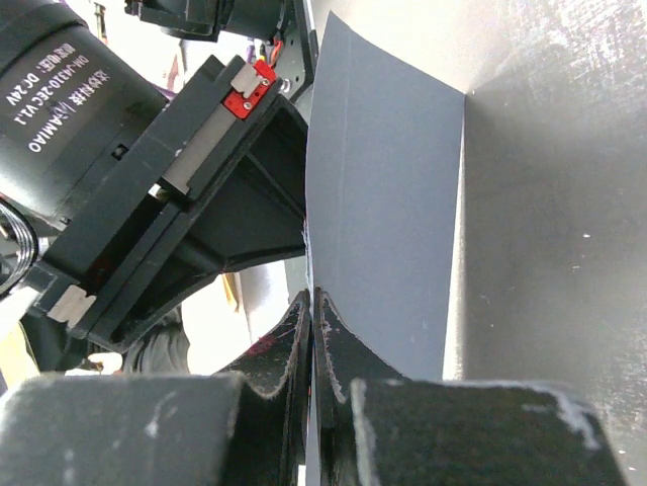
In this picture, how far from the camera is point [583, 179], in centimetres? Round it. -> About 18 centimetres.
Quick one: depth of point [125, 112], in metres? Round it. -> About 0.11 metres from the camera.
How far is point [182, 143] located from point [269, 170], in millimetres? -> I get 42 millimetres.
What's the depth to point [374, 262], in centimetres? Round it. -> Somewhere near 19 centimetres.
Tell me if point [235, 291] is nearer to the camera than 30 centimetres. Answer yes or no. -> no
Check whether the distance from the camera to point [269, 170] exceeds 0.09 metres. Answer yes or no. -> yes
